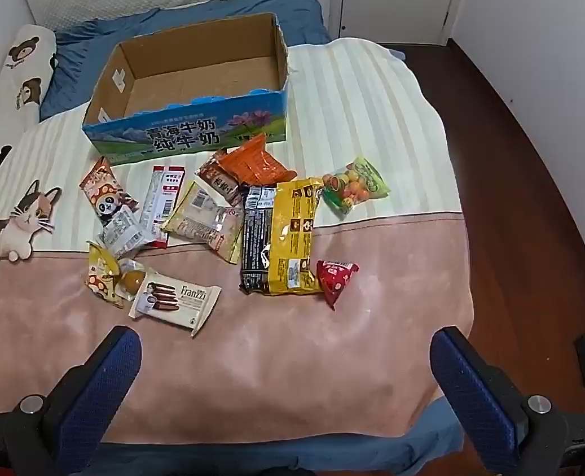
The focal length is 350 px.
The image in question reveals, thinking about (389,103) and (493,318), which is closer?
(389,103)

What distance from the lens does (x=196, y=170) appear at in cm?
53.5

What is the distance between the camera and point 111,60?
54.0cm

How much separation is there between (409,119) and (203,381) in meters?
0.508

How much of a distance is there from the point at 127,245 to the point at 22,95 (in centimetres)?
109.0

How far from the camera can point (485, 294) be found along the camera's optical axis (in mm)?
1238

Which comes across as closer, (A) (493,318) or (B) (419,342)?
(B) (419,342)

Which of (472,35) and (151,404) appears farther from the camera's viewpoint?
(472,35)

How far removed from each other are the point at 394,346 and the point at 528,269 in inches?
48.84

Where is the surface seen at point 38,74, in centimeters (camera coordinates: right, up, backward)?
(-103.9, 66.0, -102.1)

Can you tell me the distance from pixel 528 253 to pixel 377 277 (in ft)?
4.203

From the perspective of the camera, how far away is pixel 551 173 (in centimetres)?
142.4

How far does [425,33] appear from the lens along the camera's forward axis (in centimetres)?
185.1

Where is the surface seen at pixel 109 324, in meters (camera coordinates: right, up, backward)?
(-0.266, -0.128, -0.448)

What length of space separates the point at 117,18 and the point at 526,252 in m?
2.264

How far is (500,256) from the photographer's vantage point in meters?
1.312

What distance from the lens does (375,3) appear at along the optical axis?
1.632m

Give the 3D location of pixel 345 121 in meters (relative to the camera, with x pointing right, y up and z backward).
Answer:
(0.087, 0.189, -0.543)

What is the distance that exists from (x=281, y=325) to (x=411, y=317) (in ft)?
0.572

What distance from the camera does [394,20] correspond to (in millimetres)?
1757

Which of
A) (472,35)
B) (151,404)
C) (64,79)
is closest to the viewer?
(151,404)

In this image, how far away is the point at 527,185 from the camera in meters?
1.473

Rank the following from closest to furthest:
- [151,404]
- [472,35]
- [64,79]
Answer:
[151,404] → [64,79] → [472,35]
